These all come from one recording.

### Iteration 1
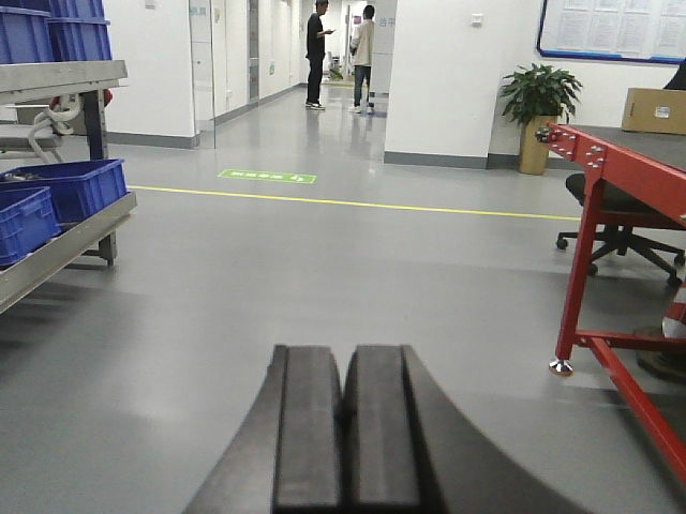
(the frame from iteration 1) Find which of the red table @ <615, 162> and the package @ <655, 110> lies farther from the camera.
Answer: In terms of distance to the camera, between the red table @ <615, 162> and the package @ <655, 110> the larger belongs to the package.

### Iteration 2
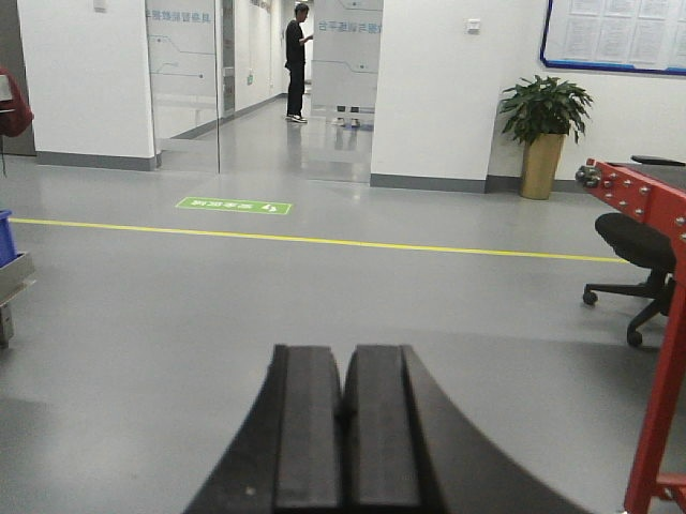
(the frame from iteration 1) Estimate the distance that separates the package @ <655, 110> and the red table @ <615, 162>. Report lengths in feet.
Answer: The 3D distance between the package @ <655, 110> and the red table @ <615, 162> comes to 1.8 ft.
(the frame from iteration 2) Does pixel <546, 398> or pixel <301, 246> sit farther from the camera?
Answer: Between pixel <546, 398> and pixel <301, 246>, the more distant from the lens is pixel <301, 246>.

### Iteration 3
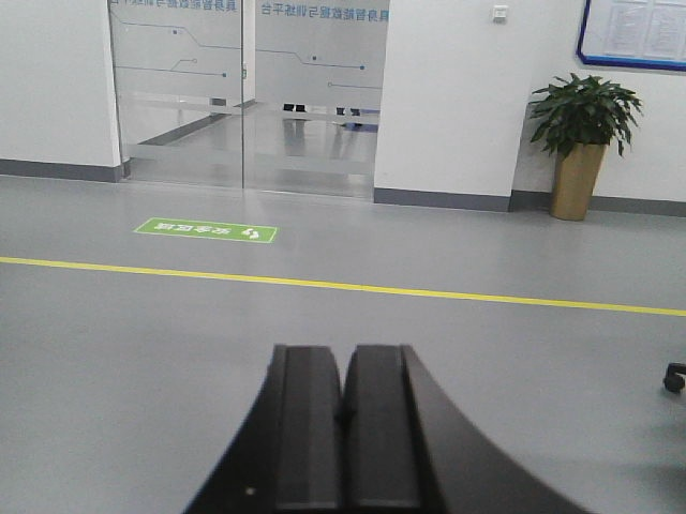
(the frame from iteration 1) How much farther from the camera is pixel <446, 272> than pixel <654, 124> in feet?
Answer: Along the optical axis, pixel <446, 272> is offset behind pixel <654, 124> by 2.4 ft.

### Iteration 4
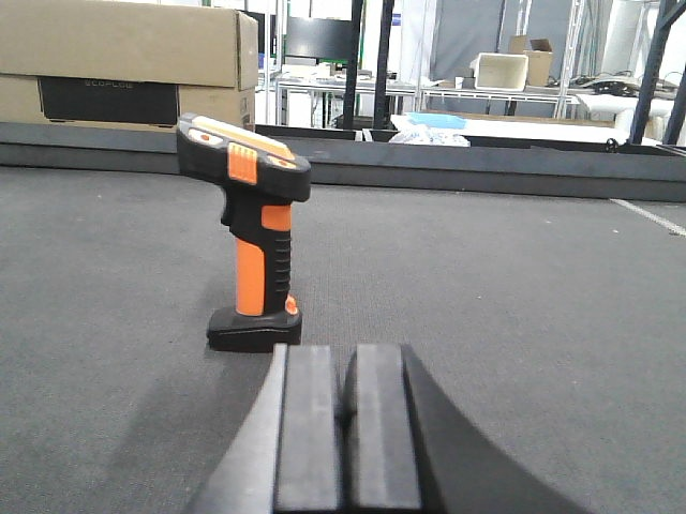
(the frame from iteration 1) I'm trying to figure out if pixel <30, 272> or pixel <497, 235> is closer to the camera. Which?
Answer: Between pixel <30, 272> and pixel <497, 235>, the one closer to the camera is pixel <30, 272>.
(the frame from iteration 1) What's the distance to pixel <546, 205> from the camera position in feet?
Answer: Relative to the camera, pixel <546, 205> sits at a depth of 12.2 ft.

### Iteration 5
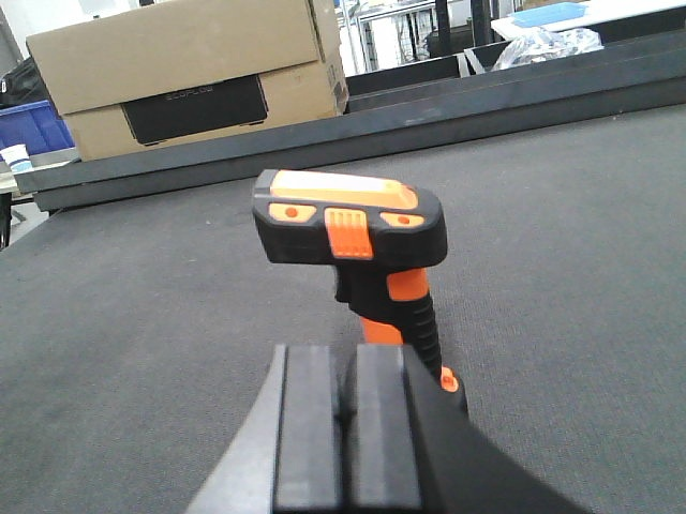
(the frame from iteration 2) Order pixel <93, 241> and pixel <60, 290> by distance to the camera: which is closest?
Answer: Measured from the camera, the closer of pixel <93, 241> and pixel <60, 290> is pixel <60, 290>.
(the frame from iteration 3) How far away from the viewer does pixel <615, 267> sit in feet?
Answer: The scene depth at pixel <615, 267> is 8.8 ft.

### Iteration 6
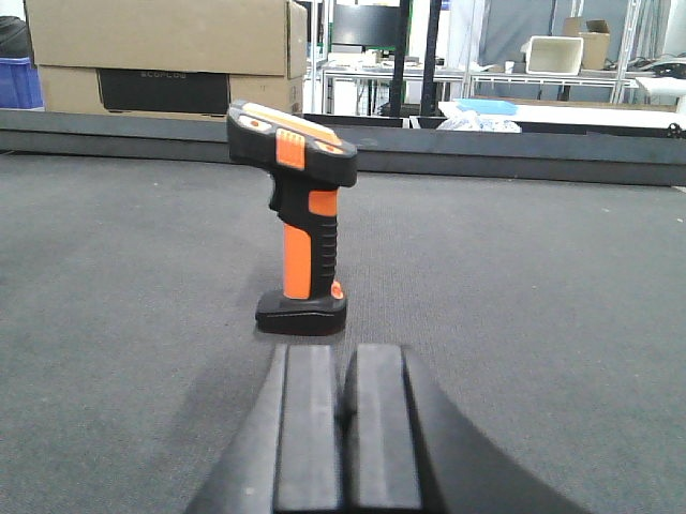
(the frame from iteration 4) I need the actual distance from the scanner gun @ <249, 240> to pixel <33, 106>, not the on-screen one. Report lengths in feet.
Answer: The straight-line distance between the scanner gun @ <249, 240> and pixel <33, 106> is 2.6 ft.
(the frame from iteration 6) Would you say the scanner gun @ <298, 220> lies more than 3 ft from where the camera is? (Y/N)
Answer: N
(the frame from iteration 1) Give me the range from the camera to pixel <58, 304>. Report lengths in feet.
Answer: The z-distance from the camera to pixel <58, 304> is 6.7 ft.
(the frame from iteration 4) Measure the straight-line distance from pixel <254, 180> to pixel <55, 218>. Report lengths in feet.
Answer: Measured in 3D, the distance from pixel <254, 180> to pixel <55, 218> is 1.5 ft.
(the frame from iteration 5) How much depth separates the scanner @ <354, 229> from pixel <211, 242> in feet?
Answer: The difference in camera distance, pixel <211, 242> minus the scanner @ <354, 229>, is 1.4 ft.
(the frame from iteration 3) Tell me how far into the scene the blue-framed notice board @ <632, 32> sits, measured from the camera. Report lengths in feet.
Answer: The range from the camera to the blue-framed notice board @ <632, 32> is 11.0 ft.
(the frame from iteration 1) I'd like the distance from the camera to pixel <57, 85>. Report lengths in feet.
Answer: Seen from the camera, pixel <57, 85> lies at a depth of 5.4 ft.
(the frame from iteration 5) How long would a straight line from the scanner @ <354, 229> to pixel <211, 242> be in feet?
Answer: The real-world distance between the scanner @ <354, 229> and pixel <211, 242> is approximately 1.6 ft.
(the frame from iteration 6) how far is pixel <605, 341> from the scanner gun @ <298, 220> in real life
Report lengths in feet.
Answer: The vector from the scanner gun @ <298, 220> to pixel <605, 341> has a length of 0.9 ft.
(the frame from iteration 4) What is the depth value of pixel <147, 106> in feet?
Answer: The estimated depth of pixel <147, 106> from the camera is 3.3 ft.
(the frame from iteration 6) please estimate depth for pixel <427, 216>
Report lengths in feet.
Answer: Measured from the camera, pixel <427, 216> is 2.5 ft away.
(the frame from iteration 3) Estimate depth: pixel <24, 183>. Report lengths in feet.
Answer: The camera is separated from pixel <24, 183> by 11.8 ft.
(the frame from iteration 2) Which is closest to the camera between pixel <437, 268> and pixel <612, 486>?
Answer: For pixel <437, 268> versus pixel <612, 486>, closer to the camera is pixel <612, 486>.
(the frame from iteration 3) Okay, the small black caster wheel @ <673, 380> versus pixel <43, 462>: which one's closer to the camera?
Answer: When the small black caster wheel @ <673, 380> and pixel <43, 462> are compared by distance to the camera, the closer is pixel <43, 462>.
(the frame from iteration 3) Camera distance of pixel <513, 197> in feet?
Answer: The camera is separated from pixel <513, 197> by 11.9 ft.
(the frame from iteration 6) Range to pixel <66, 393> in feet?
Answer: The image puts pixel <66, 393> at a depth of 1.2 ft.
